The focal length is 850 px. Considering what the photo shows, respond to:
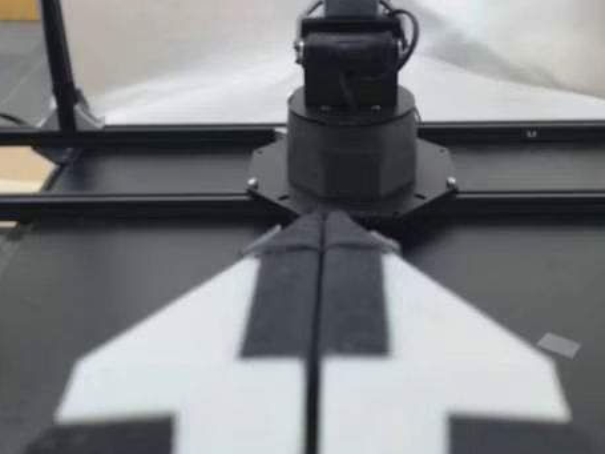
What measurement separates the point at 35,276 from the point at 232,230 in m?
0.175

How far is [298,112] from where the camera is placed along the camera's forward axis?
0.720 metres

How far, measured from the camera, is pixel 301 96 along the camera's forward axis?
741 mm

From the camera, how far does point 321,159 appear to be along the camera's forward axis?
72.3cm

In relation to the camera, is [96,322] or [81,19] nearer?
[96,322]

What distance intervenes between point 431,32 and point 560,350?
1.839 ft

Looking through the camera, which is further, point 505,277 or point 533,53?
point 533,53

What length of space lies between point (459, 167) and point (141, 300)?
14.76 inches

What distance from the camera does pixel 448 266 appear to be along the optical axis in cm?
70.6

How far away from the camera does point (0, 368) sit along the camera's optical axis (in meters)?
0.606

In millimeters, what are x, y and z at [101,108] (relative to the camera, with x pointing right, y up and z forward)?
(-244, 144, 1035)

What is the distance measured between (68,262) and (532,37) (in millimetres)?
621

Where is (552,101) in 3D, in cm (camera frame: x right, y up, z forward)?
(30.3, 15.2, 102.6)

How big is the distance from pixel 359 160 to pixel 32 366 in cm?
30.9

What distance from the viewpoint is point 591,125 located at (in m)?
0.925

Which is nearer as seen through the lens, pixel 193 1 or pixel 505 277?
pixel 505 277

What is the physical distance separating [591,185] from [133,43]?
0.542m

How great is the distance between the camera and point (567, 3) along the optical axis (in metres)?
0.998

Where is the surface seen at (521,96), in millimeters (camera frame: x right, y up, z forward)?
(270, 161, 1044)

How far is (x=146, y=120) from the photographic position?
3.309 feet

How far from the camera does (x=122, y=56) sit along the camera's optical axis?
1010 mm
